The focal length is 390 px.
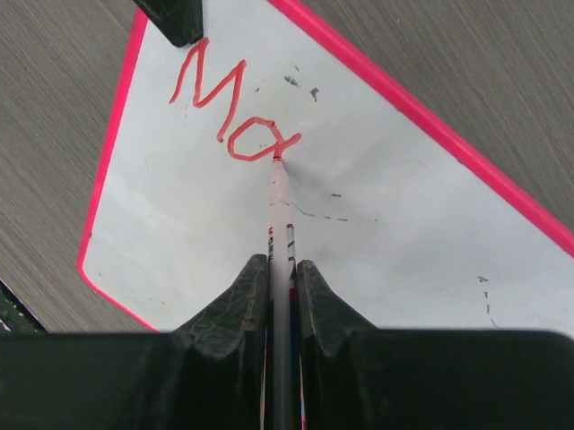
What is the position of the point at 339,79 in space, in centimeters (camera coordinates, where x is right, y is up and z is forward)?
(1.9, 5.0, 14.3)

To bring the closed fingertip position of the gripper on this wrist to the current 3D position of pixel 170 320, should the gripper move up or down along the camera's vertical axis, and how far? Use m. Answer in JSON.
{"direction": "down", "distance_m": 0.069}

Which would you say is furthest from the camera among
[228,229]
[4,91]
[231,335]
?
[4,91]

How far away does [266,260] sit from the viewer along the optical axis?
0.462ft

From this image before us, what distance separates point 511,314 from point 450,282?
0.03 metres

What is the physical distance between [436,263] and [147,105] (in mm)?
155

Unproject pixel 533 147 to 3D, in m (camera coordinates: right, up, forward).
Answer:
(0.251, 0.069, 0.391)

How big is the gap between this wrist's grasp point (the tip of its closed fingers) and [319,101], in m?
0.07

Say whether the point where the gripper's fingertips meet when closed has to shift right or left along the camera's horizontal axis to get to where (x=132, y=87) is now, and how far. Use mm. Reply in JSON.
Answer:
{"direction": "left", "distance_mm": 72}

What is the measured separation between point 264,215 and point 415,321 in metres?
0.10

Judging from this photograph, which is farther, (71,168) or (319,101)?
(71,168)

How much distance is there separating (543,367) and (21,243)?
1.348ft

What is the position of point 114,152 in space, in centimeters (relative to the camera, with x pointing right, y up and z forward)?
(-9.7, 3.5, 21.9)

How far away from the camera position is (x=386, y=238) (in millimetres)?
180

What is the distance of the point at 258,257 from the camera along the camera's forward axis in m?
0.14

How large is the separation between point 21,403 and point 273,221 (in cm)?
12.0

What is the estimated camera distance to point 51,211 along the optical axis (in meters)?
0.35

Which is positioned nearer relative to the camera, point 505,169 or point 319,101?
point 319,101

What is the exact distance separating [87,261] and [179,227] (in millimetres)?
124

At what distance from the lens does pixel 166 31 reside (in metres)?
0.15

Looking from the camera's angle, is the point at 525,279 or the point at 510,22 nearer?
the point at 525,279

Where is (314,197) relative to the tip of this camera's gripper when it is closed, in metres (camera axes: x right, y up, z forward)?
(0.014, 0.028, 0.033)

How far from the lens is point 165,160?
0.677ft

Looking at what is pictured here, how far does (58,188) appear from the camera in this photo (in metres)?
0.35

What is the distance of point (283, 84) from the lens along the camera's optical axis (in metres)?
0.15

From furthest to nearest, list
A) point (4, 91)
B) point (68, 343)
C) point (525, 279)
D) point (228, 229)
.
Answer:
1. point (4, 91)
2. point (228, 229)
3. point (525, 279)
4. point (68, 343)

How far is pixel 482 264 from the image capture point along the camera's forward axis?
16.8 centimetres
